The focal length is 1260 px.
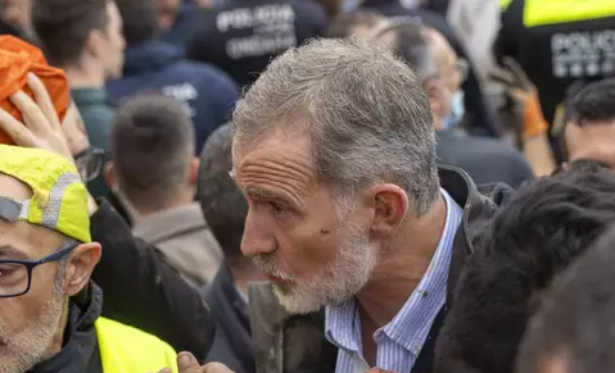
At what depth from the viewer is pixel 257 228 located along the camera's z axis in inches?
112

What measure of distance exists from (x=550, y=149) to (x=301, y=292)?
4.28 metres

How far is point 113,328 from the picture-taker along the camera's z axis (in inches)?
137

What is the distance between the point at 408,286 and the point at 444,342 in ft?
3.32

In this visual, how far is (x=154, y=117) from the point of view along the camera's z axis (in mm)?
5085

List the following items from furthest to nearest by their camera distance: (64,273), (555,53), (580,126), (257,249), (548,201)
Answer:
(555,53), (580,126), (64,273), (257,249), (548,201)

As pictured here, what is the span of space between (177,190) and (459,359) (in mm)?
3389

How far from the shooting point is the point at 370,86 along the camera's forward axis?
2.80m

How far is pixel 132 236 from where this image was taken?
373 centimetres

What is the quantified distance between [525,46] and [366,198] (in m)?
4.50

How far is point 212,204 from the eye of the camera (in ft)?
14.4

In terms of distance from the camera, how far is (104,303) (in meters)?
3.83

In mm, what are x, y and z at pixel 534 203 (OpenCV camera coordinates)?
(346, 25, 1920)

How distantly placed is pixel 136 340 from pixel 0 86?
30.8 inches

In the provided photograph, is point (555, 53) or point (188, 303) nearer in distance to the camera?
point (188, 303)

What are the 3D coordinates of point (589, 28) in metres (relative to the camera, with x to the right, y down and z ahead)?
(1.53, -0.85, 6.81)

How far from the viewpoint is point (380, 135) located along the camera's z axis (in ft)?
9.12

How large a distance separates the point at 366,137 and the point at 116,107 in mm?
4093

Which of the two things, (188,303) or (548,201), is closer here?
(548,201)

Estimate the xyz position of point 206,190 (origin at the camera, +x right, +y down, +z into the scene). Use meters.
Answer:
(-0.35, 0.01, 4.43)

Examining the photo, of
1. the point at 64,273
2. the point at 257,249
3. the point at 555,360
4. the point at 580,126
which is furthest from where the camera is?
the point at 580,126

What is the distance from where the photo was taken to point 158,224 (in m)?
4.90
